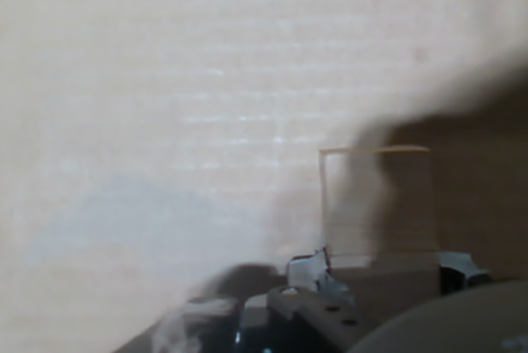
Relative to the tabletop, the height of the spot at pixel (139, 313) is 0.0 centimetres.
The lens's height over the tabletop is 22.5 centimetres.
